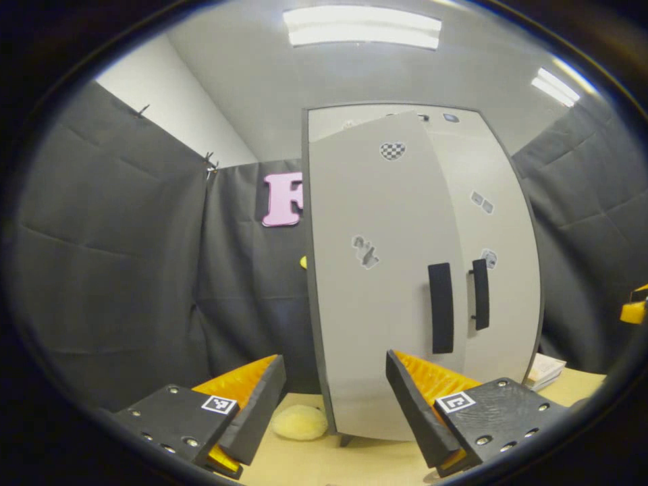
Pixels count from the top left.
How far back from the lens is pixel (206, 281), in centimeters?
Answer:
49.6
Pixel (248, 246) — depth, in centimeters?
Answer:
51.3
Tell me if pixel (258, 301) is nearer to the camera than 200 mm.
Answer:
no
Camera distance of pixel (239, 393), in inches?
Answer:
2.9
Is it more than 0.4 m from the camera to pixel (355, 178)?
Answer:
no
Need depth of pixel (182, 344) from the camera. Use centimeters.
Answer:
43.3
